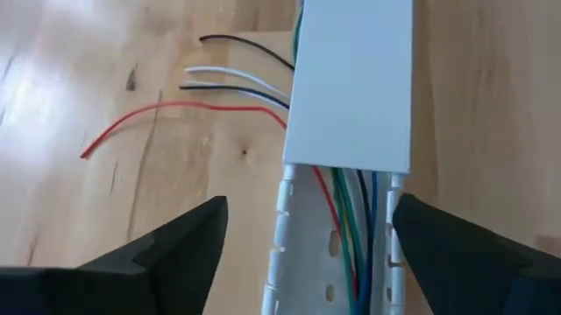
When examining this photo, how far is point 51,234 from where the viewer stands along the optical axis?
0.180 metres

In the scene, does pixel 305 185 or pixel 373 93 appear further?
pixel 305 185

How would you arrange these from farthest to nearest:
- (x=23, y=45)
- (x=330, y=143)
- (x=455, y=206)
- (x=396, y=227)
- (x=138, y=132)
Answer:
(x=23, y=45) → (x=138, y=132) → (x=455, y=206) → (x=330, y=143) → (x=396, y=227)

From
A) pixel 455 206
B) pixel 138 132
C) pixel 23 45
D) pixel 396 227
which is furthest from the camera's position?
pixel 23 45

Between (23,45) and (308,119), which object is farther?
(23,45)

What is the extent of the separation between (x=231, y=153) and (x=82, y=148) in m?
0.108

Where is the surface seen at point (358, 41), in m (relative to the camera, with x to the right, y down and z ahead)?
(0.037, -0.058, 0.139)

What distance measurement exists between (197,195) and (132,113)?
79mm

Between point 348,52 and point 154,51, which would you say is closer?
point 348,52

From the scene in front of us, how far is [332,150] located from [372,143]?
1.8 centimetres

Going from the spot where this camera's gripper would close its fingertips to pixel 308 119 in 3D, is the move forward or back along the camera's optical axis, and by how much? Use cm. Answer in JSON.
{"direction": "forward", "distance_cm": 2.2}

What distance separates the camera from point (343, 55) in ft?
0.452

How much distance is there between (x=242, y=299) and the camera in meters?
0.151

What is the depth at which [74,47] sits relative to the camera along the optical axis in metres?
0.220

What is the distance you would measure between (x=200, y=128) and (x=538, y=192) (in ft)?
0.628

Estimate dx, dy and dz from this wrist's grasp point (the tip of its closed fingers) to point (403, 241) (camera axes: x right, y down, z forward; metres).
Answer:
(0.032, 0.009, -0.011)

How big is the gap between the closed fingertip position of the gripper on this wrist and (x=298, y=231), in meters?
0.050

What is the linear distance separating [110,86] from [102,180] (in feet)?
0.232

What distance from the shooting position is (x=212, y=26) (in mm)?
204

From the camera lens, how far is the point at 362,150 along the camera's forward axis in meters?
0.123

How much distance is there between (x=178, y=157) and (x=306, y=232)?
0.305 feet

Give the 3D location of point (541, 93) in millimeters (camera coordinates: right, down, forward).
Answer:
(143, -37, 155)

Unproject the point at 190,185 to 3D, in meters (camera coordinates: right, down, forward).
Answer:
(-0.056, 0.015, 0.174)

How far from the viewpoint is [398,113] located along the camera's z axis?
12.6cm

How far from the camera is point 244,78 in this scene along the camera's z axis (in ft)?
0.617

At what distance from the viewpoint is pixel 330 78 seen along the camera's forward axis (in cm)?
13.5

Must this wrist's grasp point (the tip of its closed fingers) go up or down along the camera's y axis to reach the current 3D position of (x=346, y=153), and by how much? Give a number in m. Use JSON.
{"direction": "up", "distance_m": 0.022}
